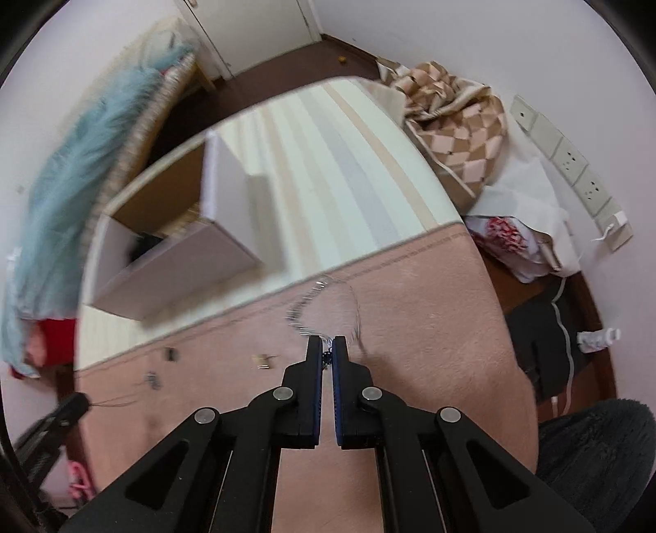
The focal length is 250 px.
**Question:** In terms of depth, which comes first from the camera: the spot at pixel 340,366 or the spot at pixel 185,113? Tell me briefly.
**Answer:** That's the spot at pixel 340,366.

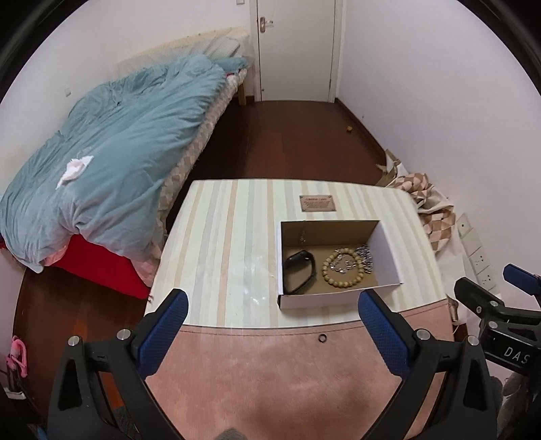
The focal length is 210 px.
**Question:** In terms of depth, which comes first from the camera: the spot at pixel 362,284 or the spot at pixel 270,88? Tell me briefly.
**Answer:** That's the spot at pixel 362,284.

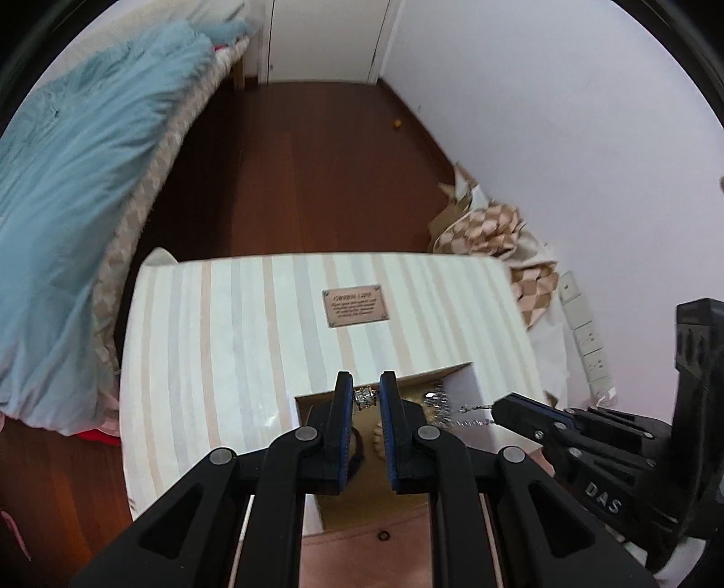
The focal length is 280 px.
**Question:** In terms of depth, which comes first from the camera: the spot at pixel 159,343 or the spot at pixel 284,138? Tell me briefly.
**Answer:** That's the spot at pixel 159,343.

